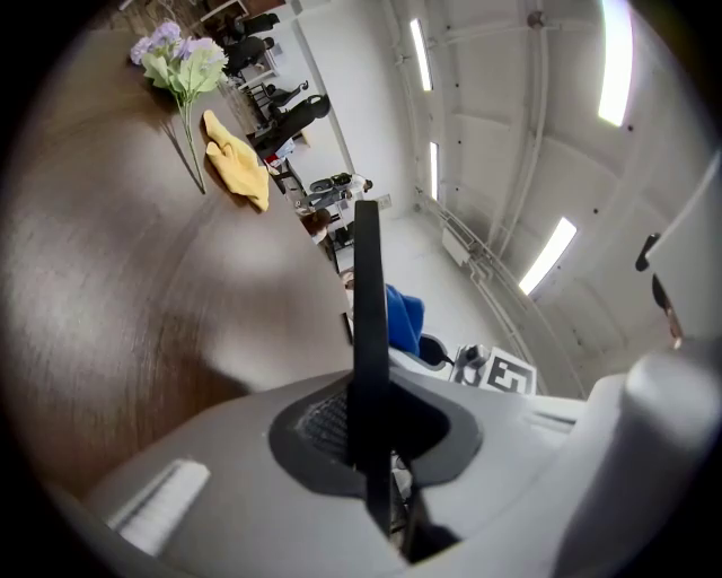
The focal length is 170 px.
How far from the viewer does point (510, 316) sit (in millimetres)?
2541

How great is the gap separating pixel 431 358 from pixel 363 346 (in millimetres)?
175

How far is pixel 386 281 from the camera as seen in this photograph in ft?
12.560

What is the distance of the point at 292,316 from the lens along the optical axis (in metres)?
0.346

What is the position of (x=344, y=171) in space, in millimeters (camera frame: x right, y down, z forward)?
(-475, -2774, 3612)

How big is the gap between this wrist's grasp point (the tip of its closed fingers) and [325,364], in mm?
344

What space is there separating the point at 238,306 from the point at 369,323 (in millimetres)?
218

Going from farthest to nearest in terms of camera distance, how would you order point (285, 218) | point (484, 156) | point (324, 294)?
point (484, 156) > point (324, 294) > point (285, 218)

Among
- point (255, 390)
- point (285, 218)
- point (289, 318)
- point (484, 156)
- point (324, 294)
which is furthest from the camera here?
point (484, 156)

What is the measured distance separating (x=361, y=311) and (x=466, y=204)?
4.303m

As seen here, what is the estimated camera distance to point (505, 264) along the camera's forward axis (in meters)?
2.804

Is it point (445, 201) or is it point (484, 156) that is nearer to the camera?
point (484, 156)

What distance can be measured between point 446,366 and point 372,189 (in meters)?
4.780

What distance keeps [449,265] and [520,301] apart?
1740mm

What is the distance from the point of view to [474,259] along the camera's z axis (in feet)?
10.092

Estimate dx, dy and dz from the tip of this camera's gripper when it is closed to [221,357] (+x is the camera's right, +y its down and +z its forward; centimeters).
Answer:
(-17.0, 2.7, 4.1)

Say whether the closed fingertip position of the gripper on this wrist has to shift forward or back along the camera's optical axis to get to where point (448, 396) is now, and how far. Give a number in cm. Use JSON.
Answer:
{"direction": "back", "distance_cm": 4.7}

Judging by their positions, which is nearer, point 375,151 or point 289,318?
point 289,318

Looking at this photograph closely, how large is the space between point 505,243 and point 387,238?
286.9 centimetres

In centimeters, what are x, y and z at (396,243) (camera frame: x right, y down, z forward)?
(85.8, -115.4, 442.0)

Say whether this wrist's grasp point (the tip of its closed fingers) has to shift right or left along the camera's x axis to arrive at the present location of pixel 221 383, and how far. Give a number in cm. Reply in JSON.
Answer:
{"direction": "left", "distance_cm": 16.1}

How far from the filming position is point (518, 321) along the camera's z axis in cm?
245.2

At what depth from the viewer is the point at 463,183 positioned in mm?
3024

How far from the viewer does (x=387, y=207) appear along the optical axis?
4.700 metres

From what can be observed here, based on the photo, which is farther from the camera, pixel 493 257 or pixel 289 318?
pixel 493 257

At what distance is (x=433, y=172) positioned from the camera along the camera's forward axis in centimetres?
291.1

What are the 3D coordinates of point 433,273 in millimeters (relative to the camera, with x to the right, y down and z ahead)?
(1579, -288, 3706)
